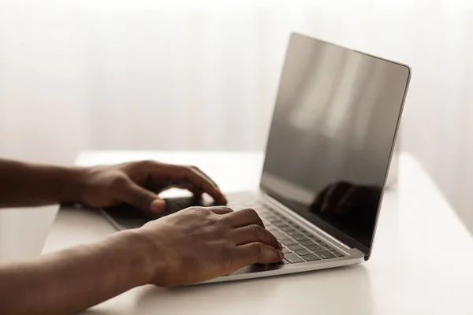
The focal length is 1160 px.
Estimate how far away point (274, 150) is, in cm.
146.3
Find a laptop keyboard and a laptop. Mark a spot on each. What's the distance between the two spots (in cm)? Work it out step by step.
Laptop keyboard: pixel (288, 233), depth: about 129.3 cm
Laptop: pixel (320, 158), depth: about 134.8 cm
Offset in the image plane: about 9.2 cm
Depth offset = 134.8 - 129.3 = 5.5 cm
Straight-line distance = sqrt(offset in the image plane^2 + depth offset^2) = sqrt(9.2^2 + 5.5^2) = 10.7 cm
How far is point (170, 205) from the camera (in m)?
1.389
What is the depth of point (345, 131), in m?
1.302
